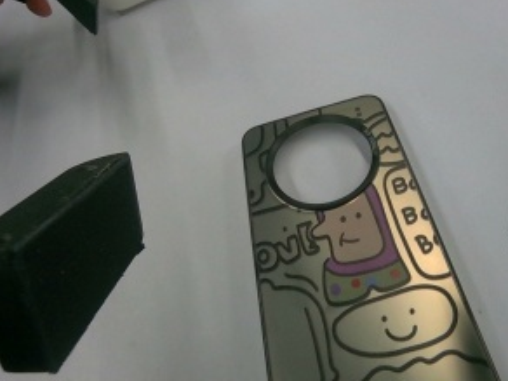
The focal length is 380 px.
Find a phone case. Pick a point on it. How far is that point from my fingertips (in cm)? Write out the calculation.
Where the fingertips would meet: at (328, 194), depth ~ 11.2 cm
Phone case: at (367, 317), depth ~ 14.5 cm
Forward = object depth - fingertip depth = 14.5 - 11.2 = 3.3 cm
Right of the fingertips ~ 1.8 cm
Down from the fingertips ~ 4.9 cm
Distance = sqrt(forward**2 + right**2 + down**2) = sqrt(3.3**2 + 1.8**2 + 4.9**2) = 6.2 cm
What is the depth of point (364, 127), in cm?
19.2
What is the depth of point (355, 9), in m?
0.264
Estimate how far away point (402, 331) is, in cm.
13.9
